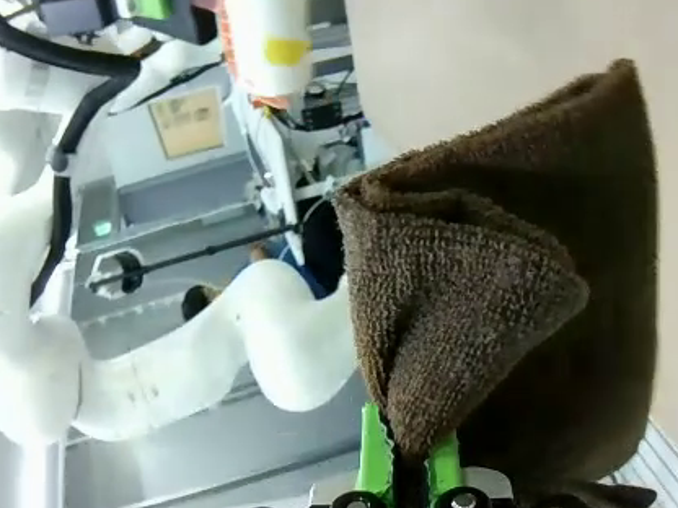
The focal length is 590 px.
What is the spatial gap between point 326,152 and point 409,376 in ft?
7.313

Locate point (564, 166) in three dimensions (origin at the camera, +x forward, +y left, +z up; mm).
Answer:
(121, -49, 19)

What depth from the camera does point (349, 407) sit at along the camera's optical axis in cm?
315.1

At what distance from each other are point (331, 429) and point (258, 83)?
2923mm

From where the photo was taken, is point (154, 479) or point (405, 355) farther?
point (154, 479)

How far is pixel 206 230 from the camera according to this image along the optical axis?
503.2 centimetres

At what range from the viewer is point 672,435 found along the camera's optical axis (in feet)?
1.149

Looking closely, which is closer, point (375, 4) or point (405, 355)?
point (405, 355)

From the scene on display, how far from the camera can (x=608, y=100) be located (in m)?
0.117

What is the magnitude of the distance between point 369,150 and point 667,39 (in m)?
2.084

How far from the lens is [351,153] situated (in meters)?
2.378

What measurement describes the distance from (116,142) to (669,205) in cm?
518.3

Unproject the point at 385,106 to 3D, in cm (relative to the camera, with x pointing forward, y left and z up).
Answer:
(72.9, -6.0, 18.4)

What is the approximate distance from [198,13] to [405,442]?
29.9 centimetres

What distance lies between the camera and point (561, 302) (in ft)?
0.366

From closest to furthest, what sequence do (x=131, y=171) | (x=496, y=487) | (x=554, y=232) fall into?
(x=496, y=487) < (x=554, y=232) < (x=131, y=171)

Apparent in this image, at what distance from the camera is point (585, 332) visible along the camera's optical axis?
135 mm

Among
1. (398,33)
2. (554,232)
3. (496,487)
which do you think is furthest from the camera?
(398,33)

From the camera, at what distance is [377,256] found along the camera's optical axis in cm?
12.1

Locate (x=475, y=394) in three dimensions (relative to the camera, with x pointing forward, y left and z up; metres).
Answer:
(0.117, -0.028, -0.029)

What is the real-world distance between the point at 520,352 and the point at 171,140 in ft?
9.666

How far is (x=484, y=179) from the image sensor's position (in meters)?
0.122

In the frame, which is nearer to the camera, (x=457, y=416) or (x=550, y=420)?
(x=457, y=416)
